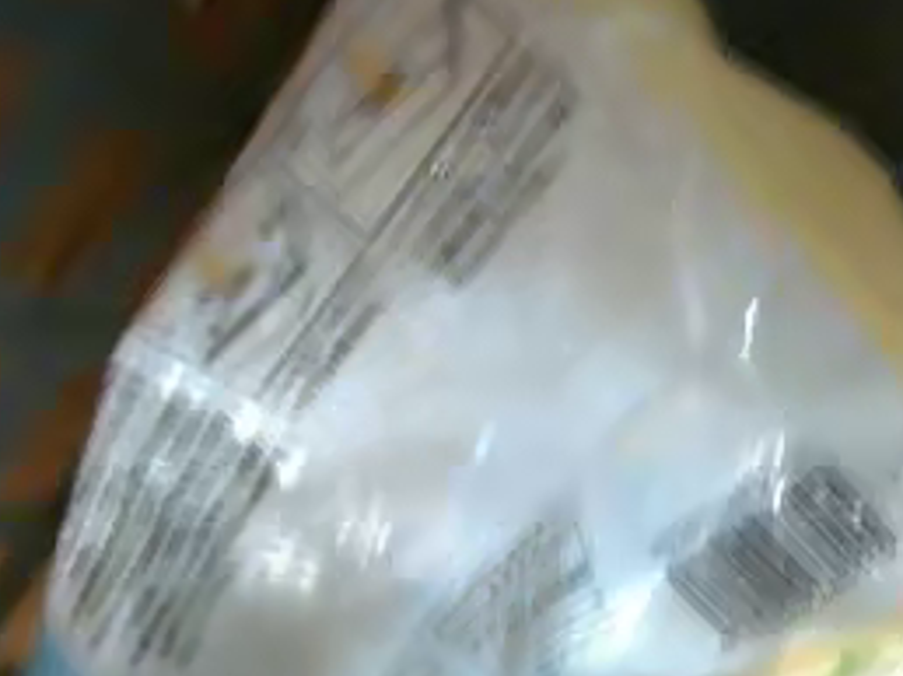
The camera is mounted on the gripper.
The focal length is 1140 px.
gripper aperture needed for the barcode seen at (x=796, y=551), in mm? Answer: 15 millimeters or so.
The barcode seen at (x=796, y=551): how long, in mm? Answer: around 25 millimeters
